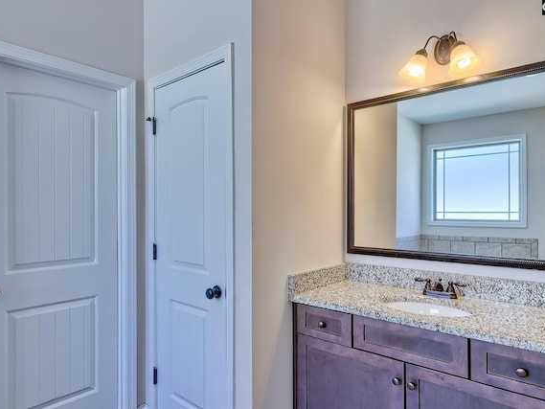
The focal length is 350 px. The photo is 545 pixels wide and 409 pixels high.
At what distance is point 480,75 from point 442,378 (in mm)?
1395

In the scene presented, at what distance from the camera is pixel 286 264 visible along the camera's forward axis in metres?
1.78

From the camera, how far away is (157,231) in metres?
2.16

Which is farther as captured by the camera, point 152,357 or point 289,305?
point 152,357

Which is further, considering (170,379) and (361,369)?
(170,379)

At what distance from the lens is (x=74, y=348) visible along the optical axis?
6.44 feet

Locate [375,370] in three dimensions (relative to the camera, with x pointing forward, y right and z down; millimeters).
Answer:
(1526, 447, 717)

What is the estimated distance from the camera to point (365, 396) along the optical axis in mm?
1556

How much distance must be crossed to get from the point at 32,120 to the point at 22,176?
0.30 metres

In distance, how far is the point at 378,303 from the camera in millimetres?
1669

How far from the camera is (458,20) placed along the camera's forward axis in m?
1.79

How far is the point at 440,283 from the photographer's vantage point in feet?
5.92

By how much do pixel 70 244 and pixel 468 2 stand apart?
8.07ft

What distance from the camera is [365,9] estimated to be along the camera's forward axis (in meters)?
2.11

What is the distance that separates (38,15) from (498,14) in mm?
2294

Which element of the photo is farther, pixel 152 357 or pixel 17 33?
pixel 152 357

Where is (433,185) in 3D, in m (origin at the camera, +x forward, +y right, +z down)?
(1.93, 0.88, -0.10)

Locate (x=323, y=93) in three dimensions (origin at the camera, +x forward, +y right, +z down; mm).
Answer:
(2001, 288, -633)

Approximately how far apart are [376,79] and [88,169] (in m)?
1.77

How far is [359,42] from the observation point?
2126mm

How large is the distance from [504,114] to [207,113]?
1468 mm
